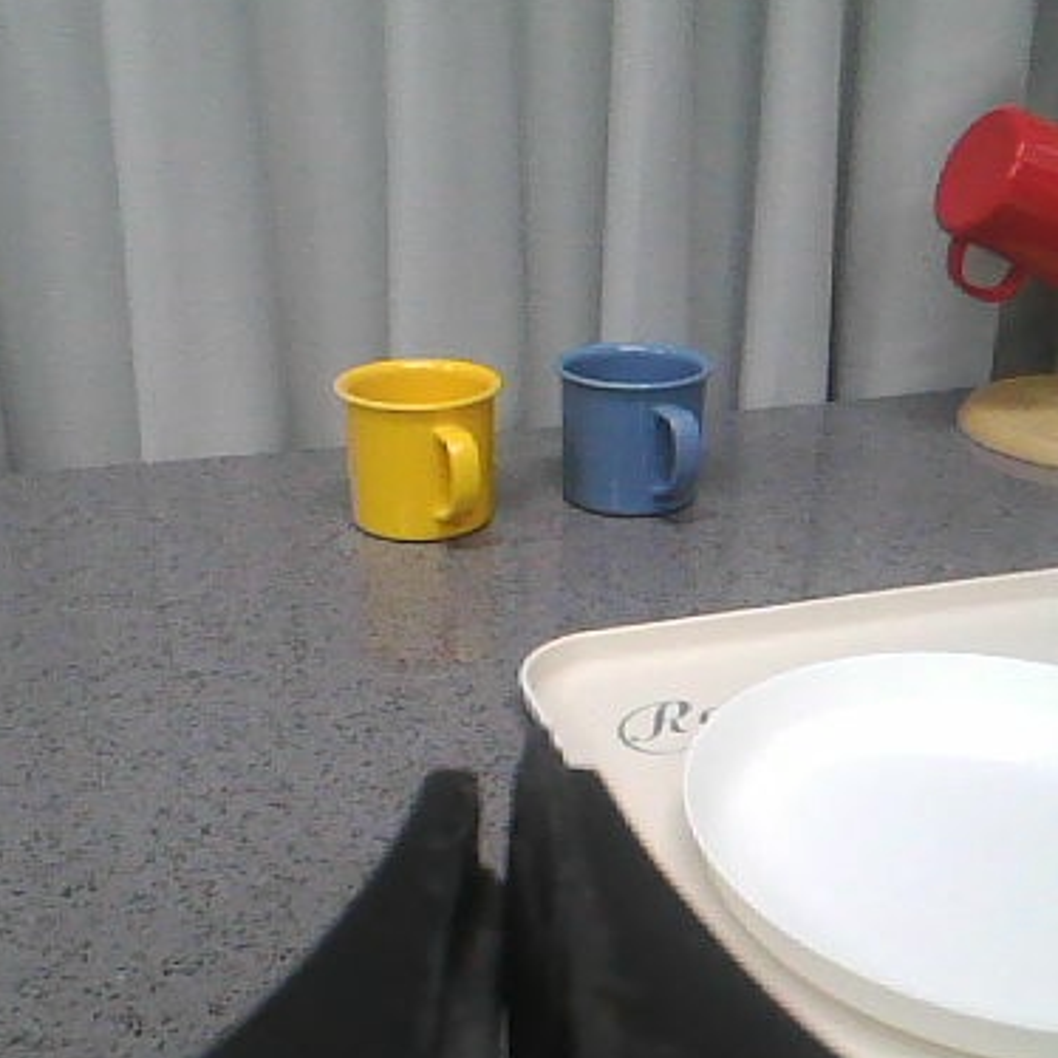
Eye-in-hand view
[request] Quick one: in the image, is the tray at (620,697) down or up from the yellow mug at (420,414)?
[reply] Down
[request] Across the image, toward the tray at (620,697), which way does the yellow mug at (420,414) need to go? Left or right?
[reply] Right
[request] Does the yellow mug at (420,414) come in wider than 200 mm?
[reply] No
